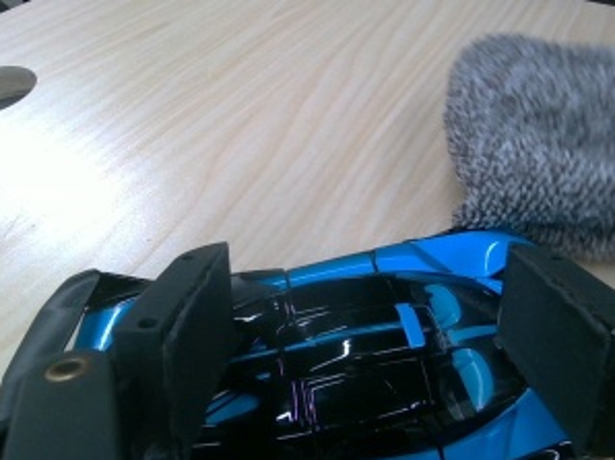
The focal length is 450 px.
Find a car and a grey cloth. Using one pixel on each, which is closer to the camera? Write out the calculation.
Car: at (374, 401), depth ≈ 8.3 cm
Grey cloth: at (589, 128), depth ≈ 13.1 cm
Compare the depths: 8.3 < 13.1
Answer: car
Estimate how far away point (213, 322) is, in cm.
8.2
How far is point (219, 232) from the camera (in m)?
0.17
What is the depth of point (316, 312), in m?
0.10
